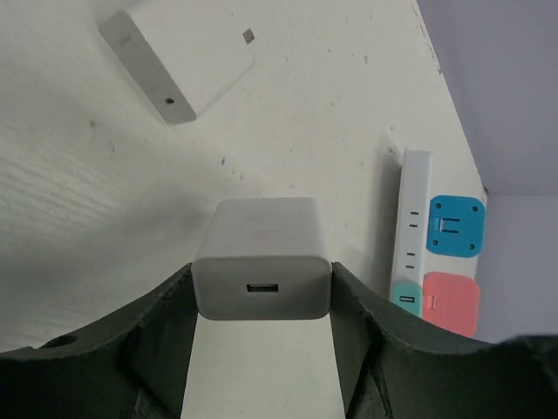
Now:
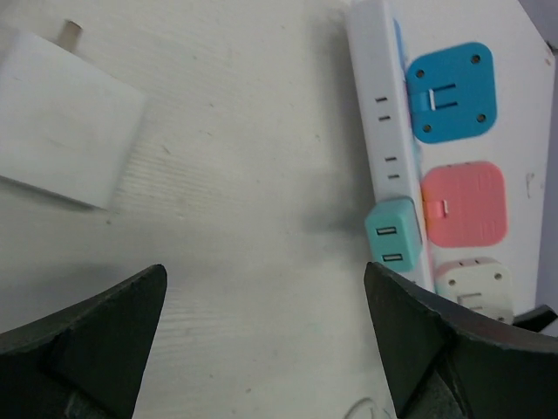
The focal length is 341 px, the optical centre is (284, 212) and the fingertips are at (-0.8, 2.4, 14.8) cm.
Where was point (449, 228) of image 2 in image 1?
[436, 317]
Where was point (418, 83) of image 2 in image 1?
[435, 211]
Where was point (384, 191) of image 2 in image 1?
[400, 275]
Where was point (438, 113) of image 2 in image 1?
[443, 234]
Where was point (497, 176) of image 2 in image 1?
[474, 291]
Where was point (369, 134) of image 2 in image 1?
[399, 233]
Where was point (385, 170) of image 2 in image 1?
[405, 261]
